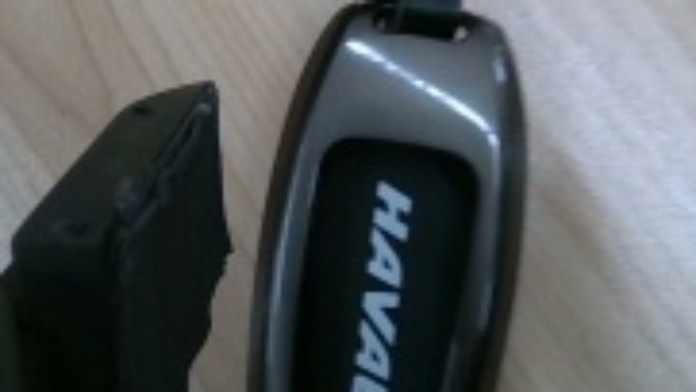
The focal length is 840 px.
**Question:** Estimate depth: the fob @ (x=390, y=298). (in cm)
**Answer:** ~13.2 centimetres

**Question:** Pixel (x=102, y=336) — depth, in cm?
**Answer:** ~7.1 centimetres

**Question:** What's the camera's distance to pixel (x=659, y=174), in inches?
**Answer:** ~5.7 inches

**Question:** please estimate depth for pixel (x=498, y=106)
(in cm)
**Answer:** ~13.0 centimetres

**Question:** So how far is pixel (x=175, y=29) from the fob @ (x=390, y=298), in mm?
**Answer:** ~65 millimetres

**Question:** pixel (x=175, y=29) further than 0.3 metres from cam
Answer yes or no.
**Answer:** no

